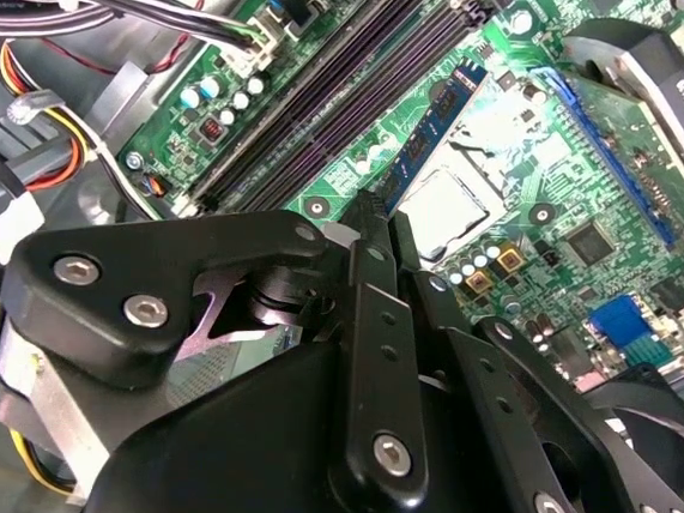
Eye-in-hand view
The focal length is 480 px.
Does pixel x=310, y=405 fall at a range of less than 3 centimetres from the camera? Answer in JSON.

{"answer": false}

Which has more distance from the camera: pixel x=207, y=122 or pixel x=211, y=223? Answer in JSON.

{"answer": "pixel x=207, y=122"}

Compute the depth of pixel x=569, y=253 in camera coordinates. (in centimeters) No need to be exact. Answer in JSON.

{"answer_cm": 23}

